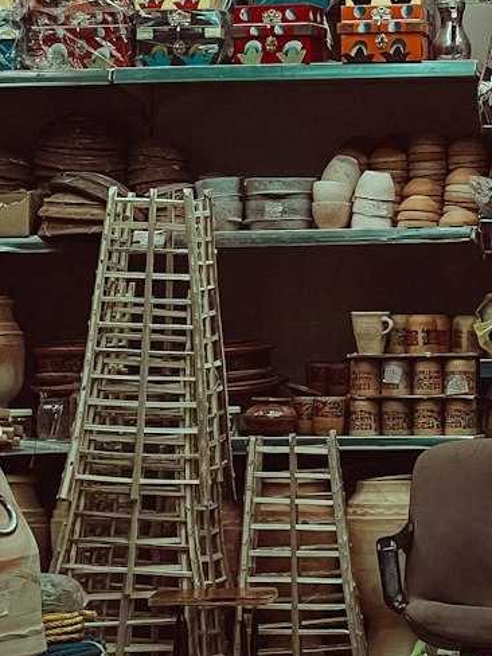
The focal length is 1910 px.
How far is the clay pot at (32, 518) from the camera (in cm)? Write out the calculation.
Opposite edges: (9, 474), (47, 569)
Physical span: about 36.7 cm
Apparent span = sqrt((47 - 9)^2 + (569 - 474)^2) = 102 px
Depth = focal length * physical span / apparent span = 1910 * 36.7 / 102 = 687.2 cm
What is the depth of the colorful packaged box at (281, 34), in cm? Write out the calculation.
Opposite edges: (230, 34), (331, 33)
Physical span: about 37.2 cm
Apparent span = sqrt((331 - 230)^2 + (34 - 33)^2) = 101 px
Depth = focal length * physical span / apparent span = 1910 * 37.2 / 101 = 703.5 cm
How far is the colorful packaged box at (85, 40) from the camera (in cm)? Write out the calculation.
Opposite edges: (26, 41), (132, 39)
Physical span: about 38.6 cm
Apparent span = sqrt((132 - 26)^2 + (41 - 39)^2) = 106 px
Depth = focal length * physical span / apparent span = 1910 * 38.6 / 106 = 695.5 cm
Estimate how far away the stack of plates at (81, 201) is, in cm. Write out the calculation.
Opposite edges: (44, 191), (124, 191)
Physical span: about 29.1 cm
Apparent span = 124 - 44 = 80 px
Depth = focal length * physical span / apparent span = 1910 * 29.1 / 80 = 694.8 cm
